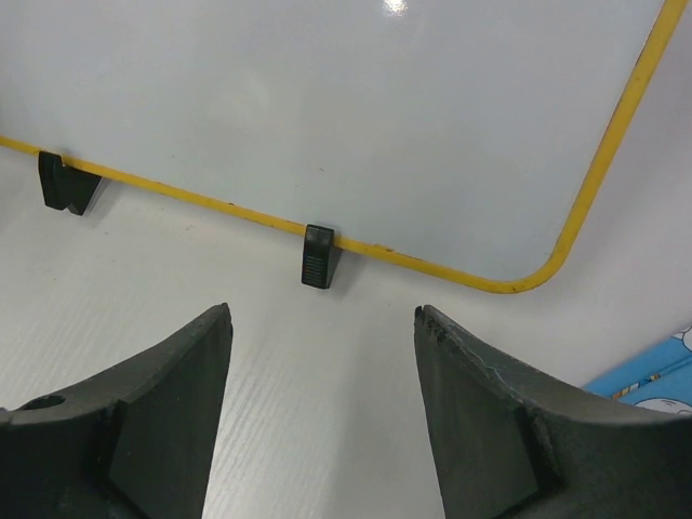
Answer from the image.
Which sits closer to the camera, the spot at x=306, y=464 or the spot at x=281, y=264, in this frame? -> The spot at x=306, y=464
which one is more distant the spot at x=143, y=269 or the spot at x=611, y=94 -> The spot at x=143, y=269
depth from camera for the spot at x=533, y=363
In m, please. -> ~0.219 metres
